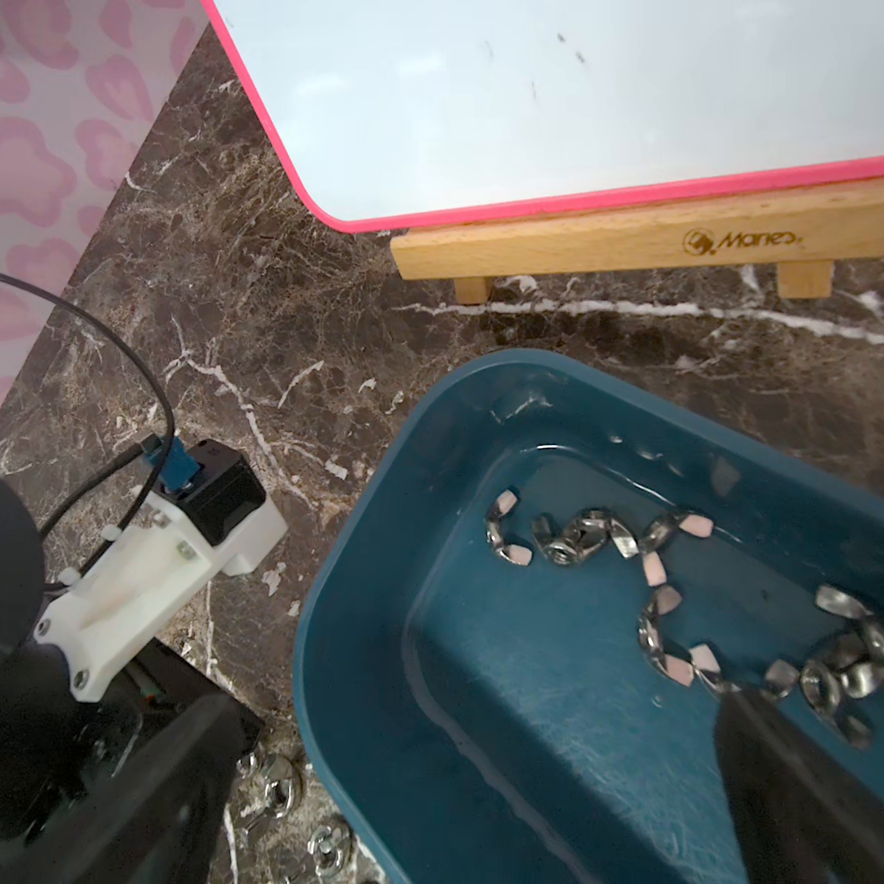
fingers to the wooden easel how far
Give it in millimetres. A rough figure will do. Format: JSON Answer: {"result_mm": 167}
